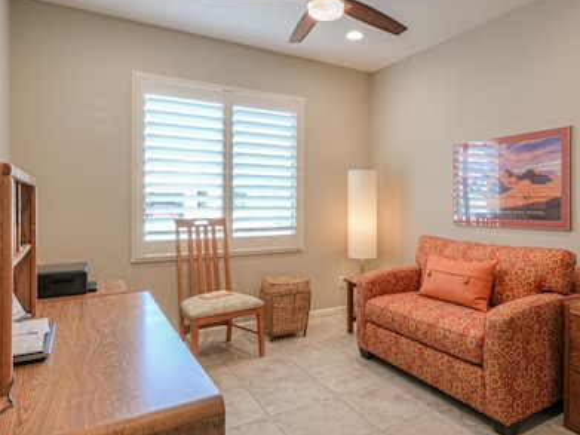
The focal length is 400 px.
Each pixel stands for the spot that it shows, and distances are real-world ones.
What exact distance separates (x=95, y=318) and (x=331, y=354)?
2.04m

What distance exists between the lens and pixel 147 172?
3.63 metres

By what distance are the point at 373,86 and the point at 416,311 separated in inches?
114

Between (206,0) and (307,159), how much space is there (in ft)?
5.77

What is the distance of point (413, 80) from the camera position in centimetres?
396

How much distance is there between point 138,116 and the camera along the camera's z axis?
11.7 ft

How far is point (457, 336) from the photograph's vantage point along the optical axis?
229 cm

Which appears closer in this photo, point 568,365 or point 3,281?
point 3,281

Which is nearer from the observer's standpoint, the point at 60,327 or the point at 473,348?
the point at 60,327

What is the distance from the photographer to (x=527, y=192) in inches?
111

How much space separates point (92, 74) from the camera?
11.3 feet

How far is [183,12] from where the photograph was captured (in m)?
3.32

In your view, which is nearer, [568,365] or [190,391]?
[190,391]

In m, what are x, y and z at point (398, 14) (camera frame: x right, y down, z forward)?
(0.89, -1.64, 3.08)

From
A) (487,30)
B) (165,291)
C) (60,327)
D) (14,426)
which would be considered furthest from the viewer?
(165,291)

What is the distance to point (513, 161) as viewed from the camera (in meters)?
2.90

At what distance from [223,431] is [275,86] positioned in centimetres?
356

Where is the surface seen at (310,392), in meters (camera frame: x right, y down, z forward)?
(0.16, 1.18, 2.73)

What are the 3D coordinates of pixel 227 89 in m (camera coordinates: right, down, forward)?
(-0.56, -1.22, 3.87)

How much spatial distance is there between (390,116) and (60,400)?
393 cm

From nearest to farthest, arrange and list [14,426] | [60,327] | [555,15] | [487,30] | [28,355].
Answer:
[14,426]
[28,355]
[60,327]
[555,15]
[487,30]

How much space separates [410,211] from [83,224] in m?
2.94

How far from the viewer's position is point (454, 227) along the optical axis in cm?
349
